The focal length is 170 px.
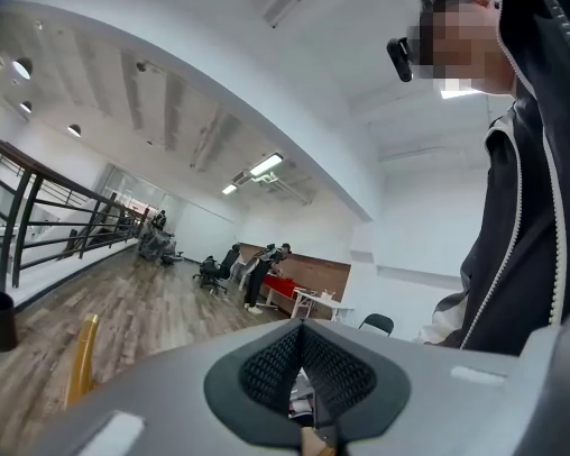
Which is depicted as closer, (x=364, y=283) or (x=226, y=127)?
(x=364, y=283)

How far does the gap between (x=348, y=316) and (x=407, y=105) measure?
303.5 centimetres

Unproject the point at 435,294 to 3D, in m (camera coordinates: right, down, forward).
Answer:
(1.915, 0.838, 1.586)

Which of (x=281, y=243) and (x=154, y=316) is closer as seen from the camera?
(x=154, y=316)

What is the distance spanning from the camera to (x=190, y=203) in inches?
229.33

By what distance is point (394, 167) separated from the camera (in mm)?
2483

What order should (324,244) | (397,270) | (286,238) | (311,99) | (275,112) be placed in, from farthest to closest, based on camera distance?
(286,238) → (324,244) → (397,270) → (311,99) → (275,112)

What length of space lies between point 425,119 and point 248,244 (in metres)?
5.843

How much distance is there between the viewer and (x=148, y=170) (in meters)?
5.119

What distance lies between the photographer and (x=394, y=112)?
5.853 feet

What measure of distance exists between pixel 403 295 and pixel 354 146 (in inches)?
86.60

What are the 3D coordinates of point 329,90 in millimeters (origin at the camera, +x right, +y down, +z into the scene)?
(534, -1788, 1818)

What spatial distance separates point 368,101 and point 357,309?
9.791 ft

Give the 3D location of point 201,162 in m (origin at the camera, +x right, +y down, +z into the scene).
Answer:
(-2.882, -2.267, 5.417)

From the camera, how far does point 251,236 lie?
6.033 m

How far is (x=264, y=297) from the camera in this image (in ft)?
13.544

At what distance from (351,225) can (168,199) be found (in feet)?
19.820

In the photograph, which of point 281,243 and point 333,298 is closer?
point 333,298

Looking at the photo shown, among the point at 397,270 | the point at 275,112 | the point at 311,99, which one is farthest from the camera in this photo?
the point at 397,270

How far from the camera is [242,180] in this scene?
442.0 cm

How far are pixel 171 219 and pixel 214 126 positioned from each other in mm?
3803

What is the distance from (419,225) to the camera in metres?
2.020

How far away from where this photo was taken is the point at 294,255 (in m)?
4.066
